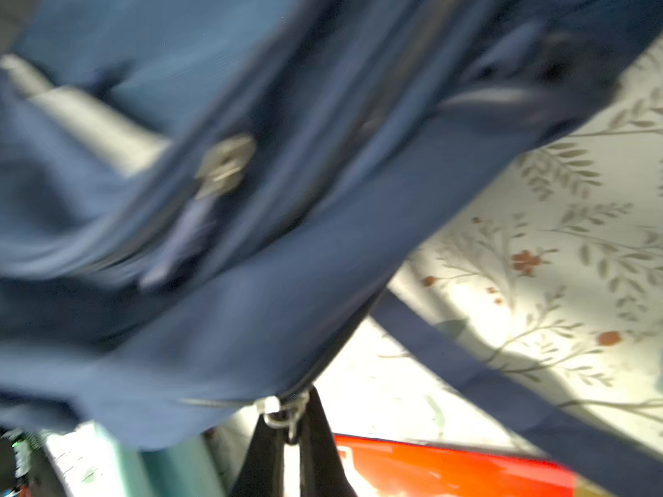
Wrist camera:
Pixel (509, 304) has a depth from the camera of 0.175 m.
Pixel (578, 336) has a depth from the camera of 0.165 m.
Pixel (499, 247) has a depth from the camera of 0.179 m.
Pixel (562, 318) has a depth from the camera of 0.168 m.
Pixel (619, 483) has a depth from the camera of 0.151 m.
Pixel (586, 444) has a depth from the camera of 0.158 m.
